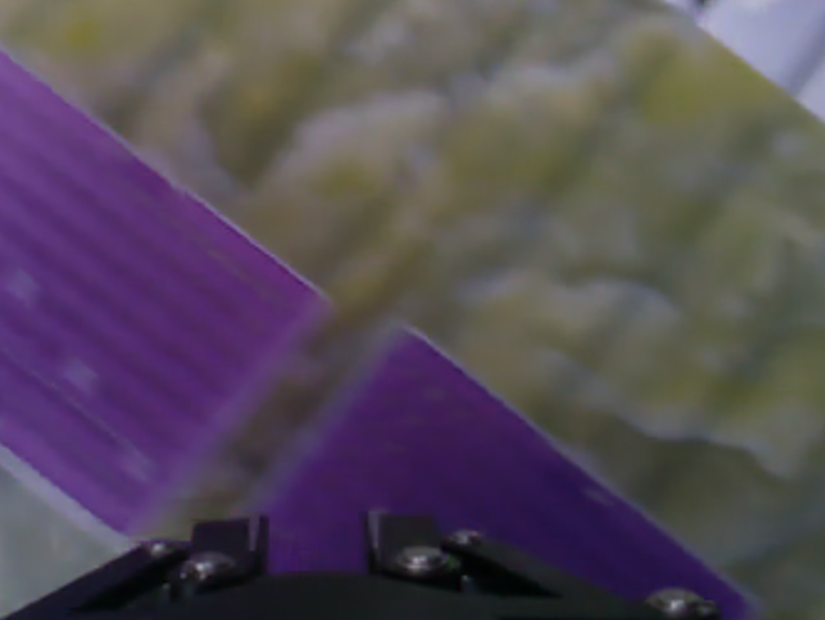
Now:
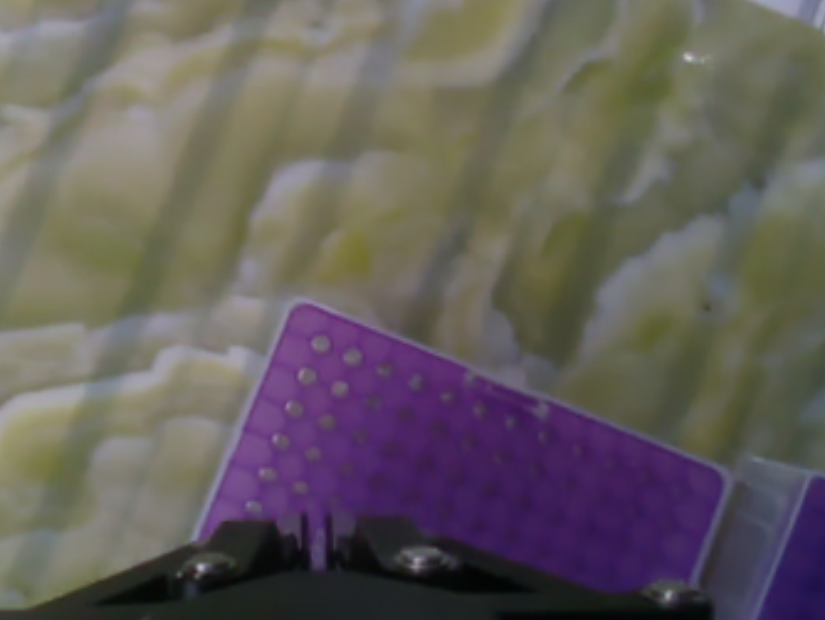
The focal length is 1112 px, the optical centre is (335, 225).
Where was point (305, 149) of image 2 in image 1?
out of view
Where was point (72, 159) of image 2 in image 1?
out of view
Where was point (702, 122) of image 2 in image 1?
[452, 2]
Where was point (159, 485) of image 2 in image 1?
out of view
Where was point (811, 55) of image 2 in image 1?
out of view
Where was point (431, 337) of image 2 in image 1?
[134, 126]
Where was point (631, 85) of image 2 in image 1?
out of view
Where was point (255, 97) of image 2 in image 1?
out of view
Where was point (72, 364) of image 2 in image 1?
out of view
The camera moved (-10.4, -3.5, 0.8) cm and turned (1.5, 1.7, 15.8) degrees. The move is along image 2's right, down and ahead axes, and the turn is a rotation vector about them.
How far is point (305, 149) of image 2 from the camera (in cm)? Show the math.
In image 1: out of view, so can't triangulate
Depth by eye ≈ 33.2 cm
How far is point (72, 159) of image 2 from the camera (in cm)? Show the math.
In image 1: out of view, so can't triangulate
Depth by eye ≈ 32.8 cm
